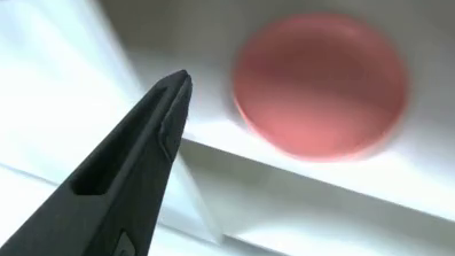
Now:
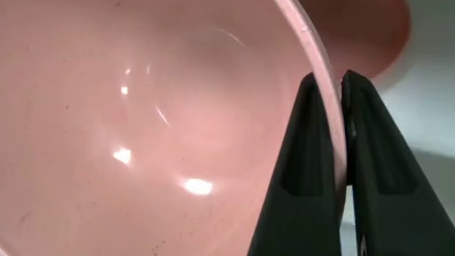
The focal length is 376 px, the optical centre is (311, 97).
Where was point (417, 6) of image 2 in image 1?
[414, 72]
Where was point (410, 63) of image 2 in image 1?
[405, 125]
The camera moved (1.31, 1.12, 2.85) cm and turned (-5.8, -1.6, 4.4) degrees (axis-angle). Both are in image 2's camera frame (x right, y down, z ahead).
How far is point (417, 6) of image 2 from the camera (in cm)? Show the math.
Match in image 1: (414, 72)
Lens distortion: small
With the camera's turn undone = (414, 72) rotated by (5.8, 1.6, -4.4) degrees = (423, 25)
Parallax in y = 25 − 6 = 19 px
Pixels from centre = 25 − 97 = -72 px
Depth = (focal length × move down − pixels from centre × move ahead) ÷ parallax = (376 × 1.12 − (-72) × 2.85) ÷ 19 = (421.12 − (-205.2)) ÷ 19 = 626.32 ÷ 19 = 33.0 cm
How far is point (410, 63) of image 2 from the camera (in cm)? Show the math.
Match in image 1: (405, 125)
Lens distortion: small
With the camera's turn undone = (405, 125) rotated by (5.8, 1.6, -4.4) degrees = (417, 79)
Parallax in y = 79 − 63 = 16 px
Pixels from centre = 79 − 97 = -18 px
Depth = (focal length × move down − pixels from centre × move ahead) ÷ parallax = (376 × 1.12 − (-18) × 2.85) ÷ 16 = (421.12 − (-51.3)) ÷ 16 = 472.42 ÷ 16 = 29.5 cm
